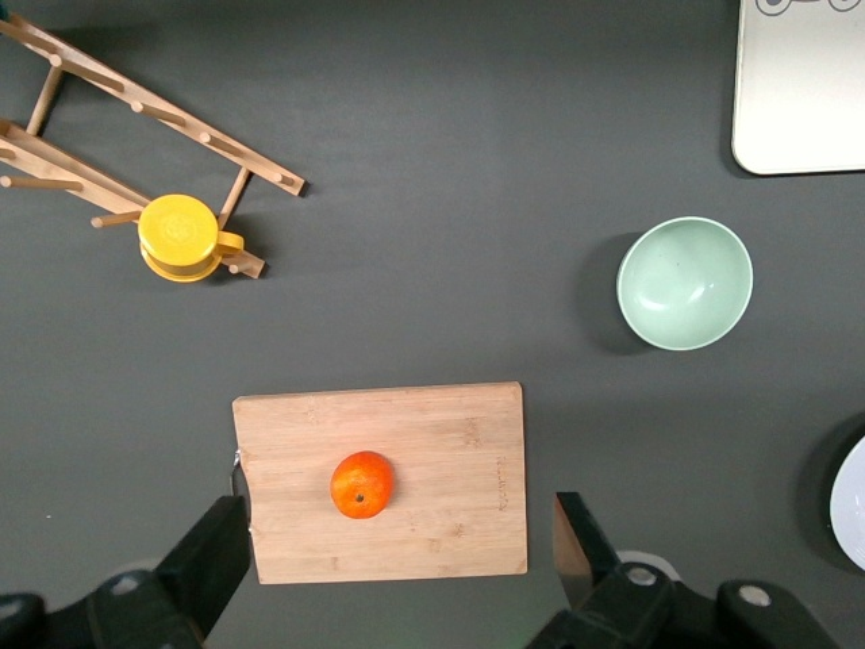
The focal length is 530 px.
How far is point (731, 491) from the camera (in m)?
0.62
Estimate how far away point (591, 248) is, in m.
0.57
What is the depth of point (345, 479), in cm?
55.8
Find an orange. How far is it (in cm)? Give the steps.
Location: (361, 483)
Endpoints: (362, 452), (362, 518)
Size in the image = 518 − 452 = 66 px
Physical size ≈ 7.0 cm
Distance from the camera = focal length × physical size / size in the image = 530 × 7.0 / 66 = 56.2 cm
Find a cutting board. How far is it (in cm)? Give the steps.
Location: (446, 541)
Endpoints: (249, 491), (524, 478)
Size in the image = √((524 − 249)² + (491 − 478)²) = 275 px
Physical size ≈ 32.5 cm
Distance from the camera = focal length × physical size / size in the image = 530 × 32.5 / 275 = 62.6 cm
